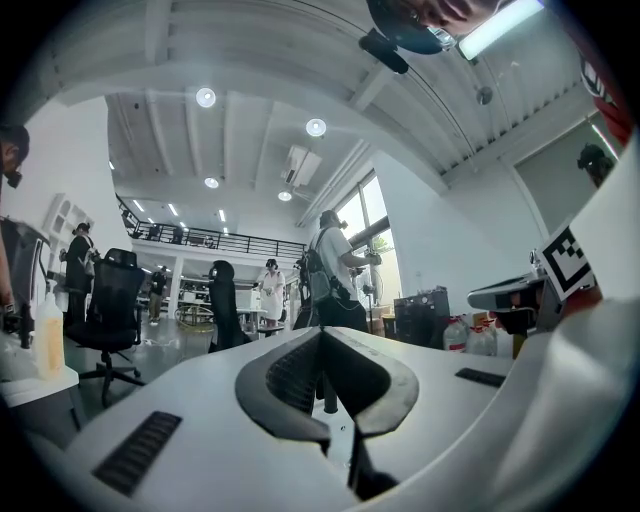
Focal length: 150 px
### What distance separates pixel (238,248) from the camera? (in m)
~6.15 m

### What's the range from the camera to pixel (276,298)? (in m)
~2.57 m

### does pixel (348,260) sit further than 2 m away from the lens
No

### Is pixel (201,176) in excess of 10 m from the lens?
No

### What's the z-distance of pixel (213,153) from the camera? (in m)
~4.62 m

